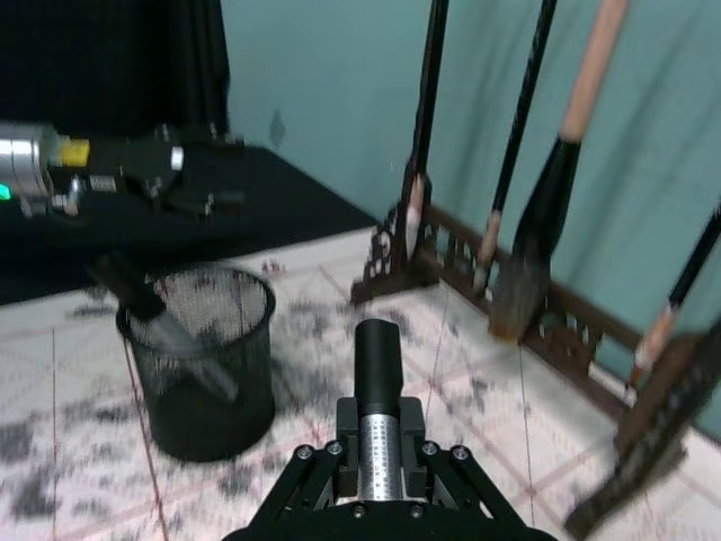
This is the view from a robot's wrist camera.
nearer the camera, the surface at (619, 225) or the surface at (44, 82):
the surface at (619, 225)
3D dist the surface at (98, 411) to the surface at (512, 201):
39.5 cm
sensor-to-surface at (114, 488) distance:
23.8 cm
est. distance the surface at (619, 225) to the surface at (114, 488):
40.5 cm
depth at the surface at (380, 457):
14.6 cm
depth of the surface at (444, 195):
52.9 cm
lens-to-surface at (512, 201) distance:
44.7 cm
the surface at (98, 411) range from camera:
27.7 cm
